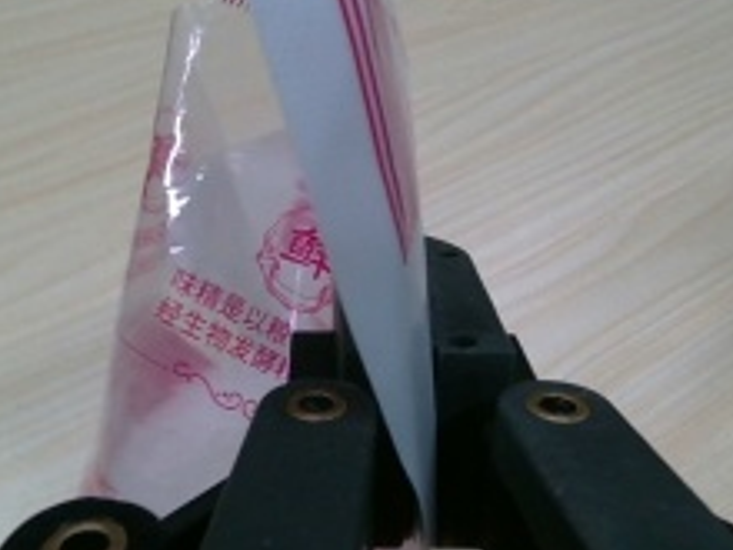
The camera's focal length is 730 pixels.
i need the depth for point (544, 235)
Use mm. A rough figure will do. 306 mm
How far into the scene is point (634, 368), counting from the camera, in mm? A rough figure will do. 268 mm
Compare point (554, 248) with point (544, 418): which one is closer to the camera? point (544, 418)
